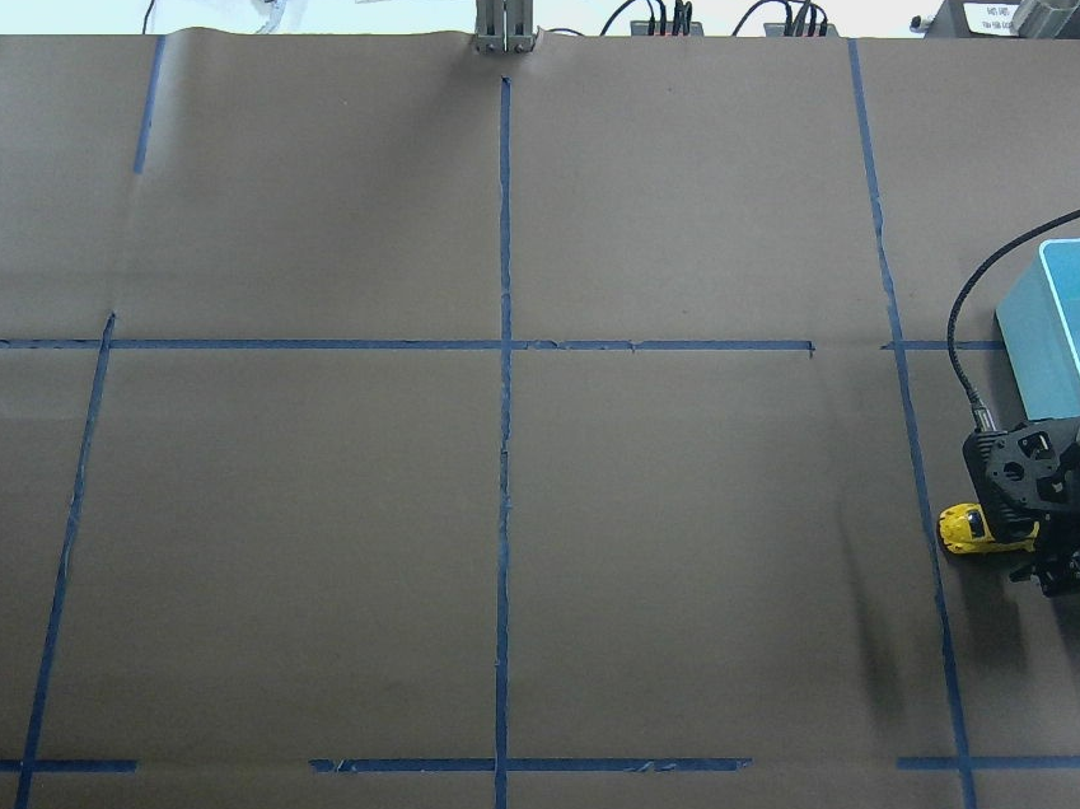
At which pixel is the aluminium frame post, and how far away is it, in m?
(504, 22), 0.993 m
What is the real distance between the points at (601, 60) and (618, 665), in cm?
68.5
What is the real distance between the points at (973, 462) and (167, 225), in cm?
80.5
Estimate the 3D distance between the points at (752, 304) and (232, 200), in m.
0.562
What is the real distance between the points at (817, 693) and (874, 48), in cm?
74.1
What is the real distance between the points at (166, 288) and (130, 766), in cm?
46.8
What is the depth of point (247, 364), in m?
0.889
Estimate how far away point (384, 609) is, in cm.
80.1
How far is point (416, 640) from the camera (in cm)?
79.3
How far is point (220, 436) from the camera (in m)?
0.859
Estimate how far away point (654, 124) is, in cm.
99.4
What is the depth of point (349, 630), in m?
0.796
